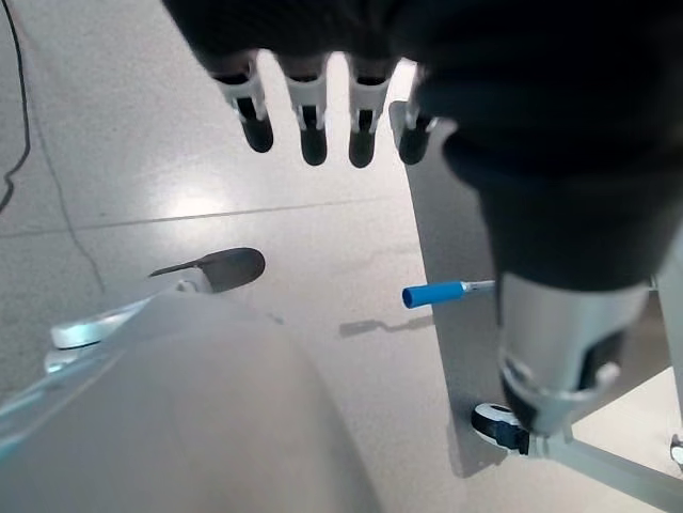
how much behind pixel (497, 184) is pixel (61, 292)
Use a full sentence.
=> The depth gap between pixel (497, 184) and the farther pixel (61, 292) is 0.461 m.
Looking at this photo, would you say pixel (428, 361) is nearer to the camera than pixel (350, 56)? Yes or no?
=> No
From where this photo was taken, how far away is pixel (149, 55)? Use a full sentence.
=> From the viewpoint of this photo, pixel (149, 55) is 0.625 m away.
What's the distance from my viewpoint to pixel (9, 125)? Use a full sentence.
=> Seen from the camera, pixel (9, 125) lies at a depth of 0.533 m.
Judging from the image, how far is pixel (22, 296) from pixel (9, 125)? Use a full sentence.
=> distance from pixel (22, 296) to pixel (9, 125) is roughly 0.281 m
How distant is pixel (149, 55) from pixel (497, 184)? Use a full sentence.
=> Taking depth into account, pixel (497, 184) and pixel (149, 55) are 0.787 m apart.
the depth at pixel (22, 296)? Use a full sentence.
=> The z-distance from the camera to pixel (22, 296) is 0.511 m.
